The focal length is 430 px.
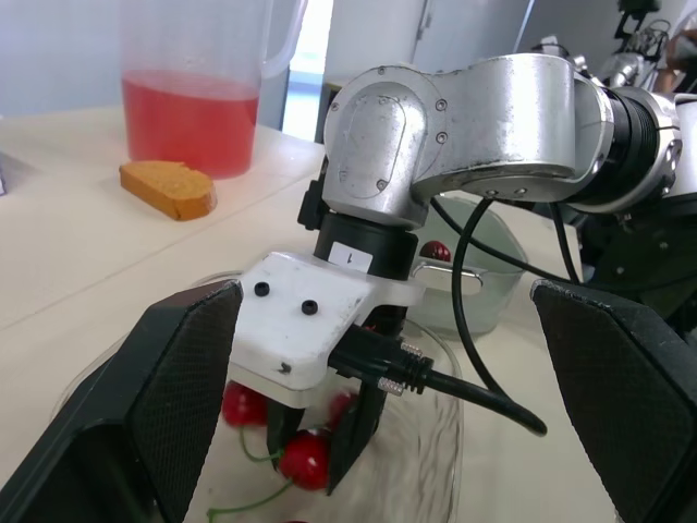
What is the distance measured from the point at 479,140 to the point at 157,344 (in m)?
0.148

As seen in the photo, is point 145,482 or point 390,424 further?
point 390,424

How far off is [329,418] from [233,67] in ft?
1.424

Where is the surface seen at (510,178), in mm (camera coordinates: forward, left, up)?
(179, -68, 36)

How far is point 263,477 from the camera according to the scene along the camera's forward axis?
224 mm

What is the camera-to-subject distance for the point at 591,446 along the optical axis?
0.256ft

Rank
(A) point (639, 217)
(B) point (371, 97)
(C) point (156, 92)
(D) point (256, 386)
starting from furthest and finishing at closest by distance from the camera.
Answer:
(C) point (156, 92) > (A) point (639, 217) > (B) point (371, 97) > (D) point (256, 386)

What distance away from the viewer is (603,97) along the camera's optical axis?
0.618ft

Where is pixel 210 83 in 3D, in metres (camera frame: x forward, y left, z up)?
(0.495, 0.161, 0.210)

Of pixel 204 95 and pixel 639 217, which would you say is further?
pixel 204 95

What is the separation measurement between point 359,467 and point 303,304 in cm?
13.5

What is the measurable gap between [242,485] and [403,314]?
121mm

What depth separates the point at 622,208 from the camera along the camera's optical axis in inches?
9.18

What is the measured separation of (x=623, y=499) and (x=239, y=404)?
0.680 feet

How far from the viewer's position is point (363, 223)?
0.195 meters

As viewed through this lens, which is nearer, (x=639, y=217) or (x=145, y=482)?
(x=145, y=482)

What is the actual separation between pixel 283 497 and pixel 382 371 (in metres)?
0.117

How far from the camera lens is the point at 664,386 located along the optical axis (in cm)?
6.0

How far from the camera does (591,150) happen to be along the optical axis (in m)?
0.186

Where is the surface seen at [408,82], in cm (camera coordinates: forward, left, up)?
(18.6, -2.6, 7.9)

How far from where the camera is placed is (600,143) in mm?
185

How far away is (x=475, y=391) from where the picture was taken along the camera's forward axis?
0.150m

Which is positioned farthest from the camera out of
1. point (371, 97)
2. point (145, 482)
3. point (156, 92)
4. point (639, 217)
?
point (156, 92)
